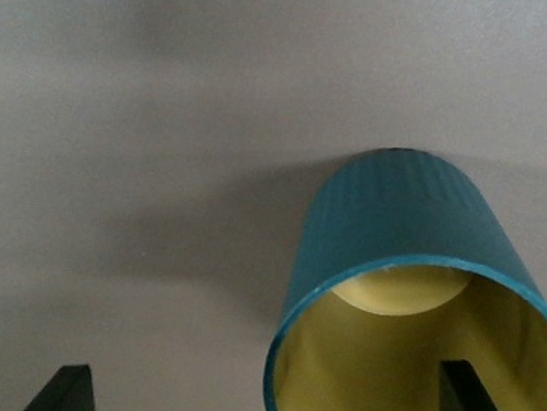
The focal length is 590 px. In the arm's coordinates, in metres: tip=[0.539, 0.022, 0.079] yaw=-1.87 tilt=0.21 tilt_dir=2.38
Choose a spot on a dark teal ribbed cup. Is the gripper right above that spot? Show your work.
Dark teal ribbed cup: pixel (400, 221)
Spot straight below the gripper: (268, 370)
Gap right in the image ≈ 0.036 m
Gap up in the image ≈ 0.039 m
Image right, in the arm's axes = (cos(yaw), sin(yaw)) = (cos(-1.87), sin(-1.87)) = (-0.295, -0.956)
Image up, in the arm's axes = (-sin(yaw), cos(yaw)) = (0.956, -0.295)
Move = gap right × image right + gap up × image up = 0.036 × (-0.295, -0.956) + 0.039 × (0.956, -0.295) = (0.027, -0.046) m
Target = tip + move = (0.539, 0.022) + (0.027, -0.046) = (0.566, -0.024) m
Length of the move = √(0.027² + (-0.046)²) = 0.053 m
Lined up (within 0.02 m)? 0.053 ≥ 0.02, so no
